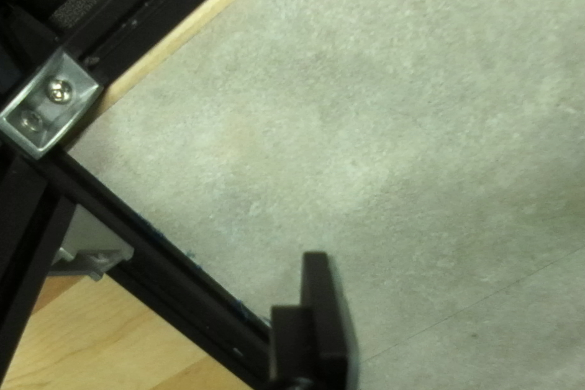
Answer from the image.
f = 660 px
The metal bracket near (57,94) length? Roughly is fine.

About 34 mm.

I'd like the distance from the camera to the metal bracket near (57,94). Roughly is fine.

About 229 mm.

